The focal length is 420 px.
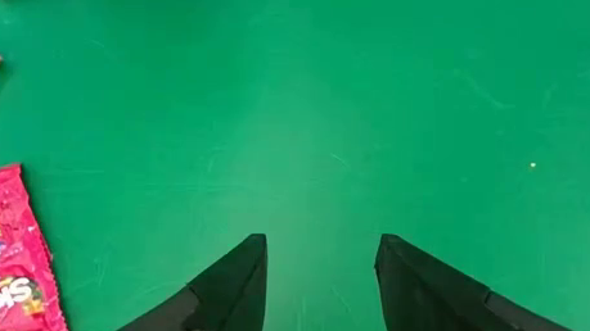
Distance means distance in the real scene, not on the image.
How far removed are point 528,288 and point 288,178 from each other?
15.9 cm

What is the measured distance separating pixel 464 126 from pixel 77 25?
317mm

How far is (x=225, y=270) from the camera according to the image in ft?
0.26

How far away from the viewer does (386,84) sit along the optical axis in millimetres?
318

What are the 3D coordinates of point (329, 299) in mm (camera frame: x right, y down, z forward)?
(20, 79, 244)

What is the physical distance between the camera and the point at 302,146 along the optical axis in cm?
29.1

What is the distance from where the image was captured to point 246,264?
82 mm

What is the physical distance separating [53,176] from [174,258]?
0.11 m

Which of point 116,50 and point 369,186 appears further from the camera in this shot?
point 116,50

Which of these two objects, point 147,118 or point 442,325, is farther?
point 147,118

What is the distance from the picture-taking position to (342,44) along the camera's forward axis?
1.100ft

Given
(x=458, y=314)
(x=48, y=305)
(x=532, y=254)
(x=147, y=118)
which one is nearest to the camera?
(x=458, y=314)

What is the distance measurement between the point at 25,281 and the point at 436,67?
31.8cm

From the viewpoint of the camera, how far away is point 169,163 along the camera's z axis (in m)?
0.28

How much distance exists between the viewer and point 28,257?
24.4cm

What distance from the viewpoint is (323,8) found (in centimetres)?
35.4

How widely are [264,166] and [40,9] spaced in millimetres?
248

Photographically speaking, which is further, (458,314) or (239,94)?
(239,94)

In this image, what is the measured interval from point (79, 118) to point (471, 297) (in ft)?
0.99

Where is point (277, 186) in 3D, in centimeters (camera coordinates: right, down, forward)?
(-1.2, 1.4, 27.7)

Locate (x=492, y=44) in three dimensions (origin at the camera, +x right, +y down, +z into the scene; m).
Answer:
(0.155, -0.095, 0.338)

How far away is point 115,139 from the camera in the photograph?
0.955ft

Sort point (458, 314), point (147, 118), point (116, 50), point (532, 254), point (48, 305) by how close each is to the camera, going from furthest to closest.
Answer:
point (116, 50)
point (147, 118)
point (532, 254)
point (48, 305)
point (458, 314)
